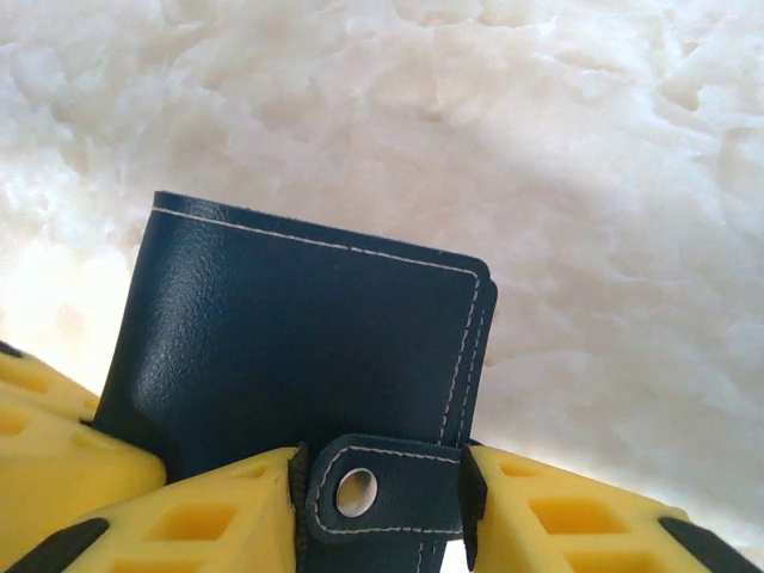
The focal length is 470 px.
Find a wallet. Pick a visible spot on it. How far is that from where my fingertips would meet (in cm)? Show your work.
Where the fingertips would meet: at (385, 469), depth ≈ 9.3 cm
Wallet: at (275, 333), depth ≈ 8.9 cm
Ahead = object depth - fingertip depth = 8.9 - 9.3 = -0.4 cm
Right of the fingertips ≈ -2.1 cm
Down from the fingertips ≈ -2.7 cm
Distance = sqrt(ahead^2 + right^2 + down^2) = sqrt((-0.4)^2 + (-2.1)^2 + (-2.7)^2) = 3.4 cm
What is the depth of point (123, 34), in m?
0.244
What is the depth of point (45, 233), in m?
0.237
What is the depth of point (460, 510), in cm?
9.9
